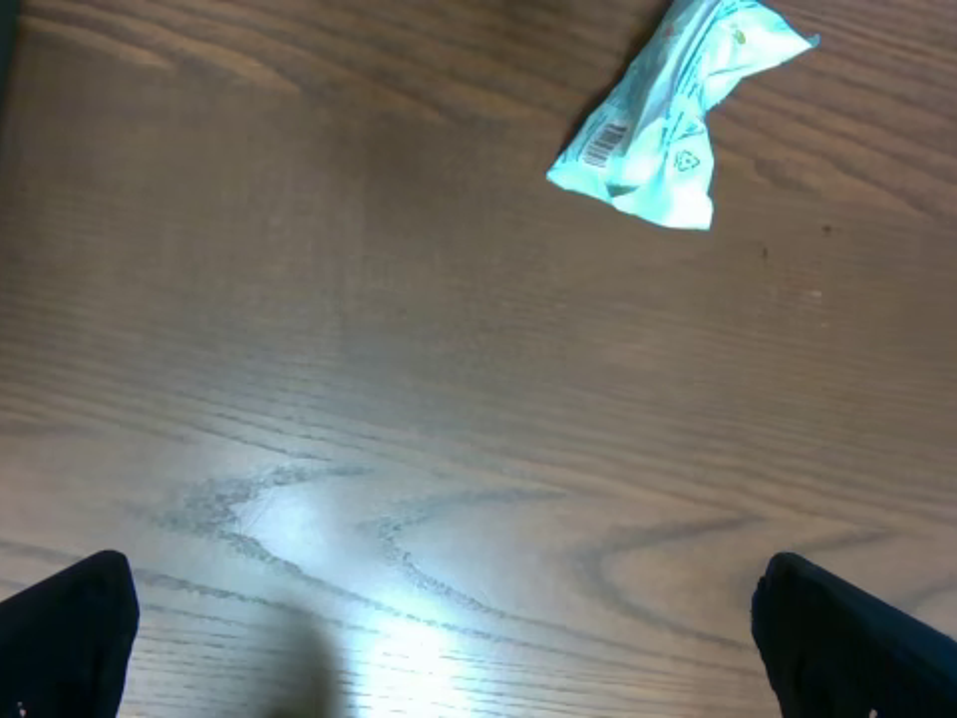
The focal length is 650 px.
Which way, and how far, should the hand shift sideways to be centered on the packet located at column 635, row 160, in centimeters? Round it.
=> 9 cm to the right.
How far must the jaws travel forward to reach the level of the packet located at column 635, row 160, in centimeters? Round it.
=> 23 cm.
